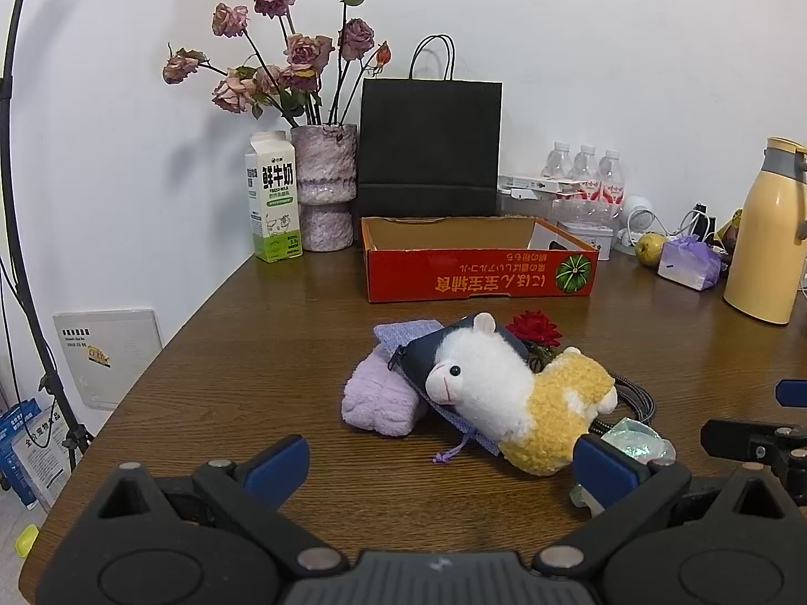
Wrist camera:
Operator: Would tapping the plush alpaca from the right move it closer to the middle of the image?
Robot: yes
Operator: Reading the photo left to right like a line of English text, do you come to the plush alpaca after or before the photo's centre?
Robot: after
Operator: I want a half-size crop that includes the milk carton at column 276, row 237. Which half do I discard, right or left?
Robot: right
